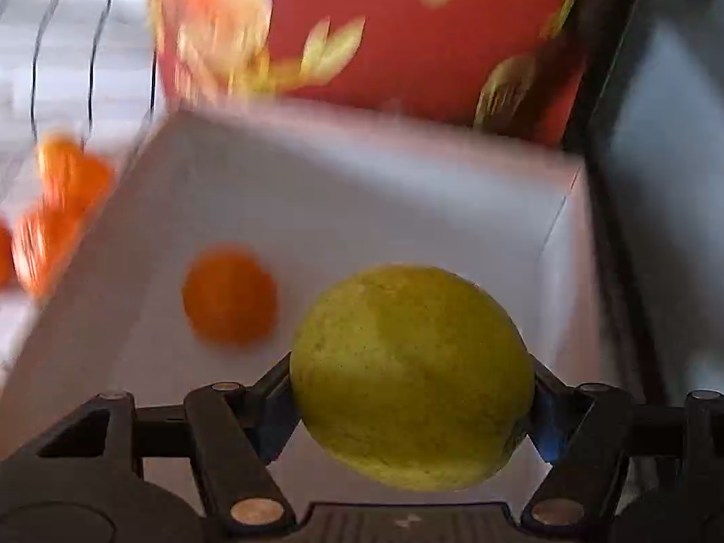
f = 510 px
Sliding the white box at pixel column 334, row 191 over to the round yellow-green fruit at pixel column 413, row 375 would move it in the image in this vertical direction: down.
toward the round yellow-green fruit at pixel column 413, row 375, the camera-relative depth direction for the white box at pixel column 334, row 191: closer
